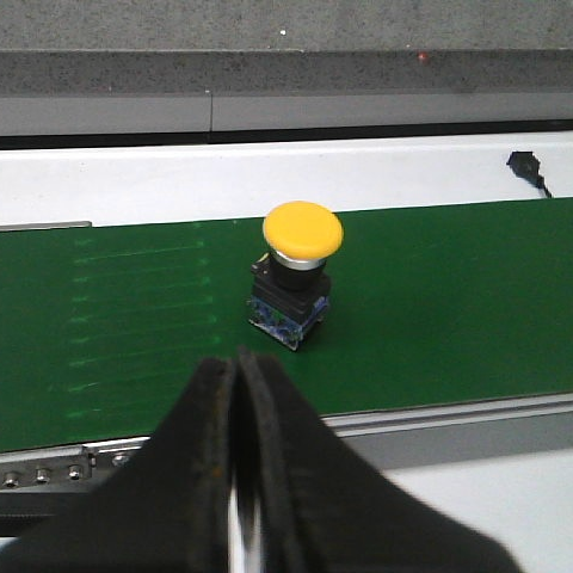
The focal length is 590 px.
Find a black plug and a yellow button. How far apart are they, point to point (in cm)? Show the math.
Black plug: at (522, 161), depth ≈ 56.1 cm
Yellow button: at (301, 229), depth ≈ 28.7 cm
Offset across the image ≈ 25.3 cm
Depth offset = 56.1 − 28.7 = 27.4 cm
Straight-line distance = √(offset across the image² + depth offset²) = √(25.3² + 27.4²) = 37.3 cm
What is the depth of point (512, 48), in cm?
52.6
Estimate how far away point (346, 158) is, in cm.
56.3
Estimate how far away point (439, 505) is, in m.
0.337
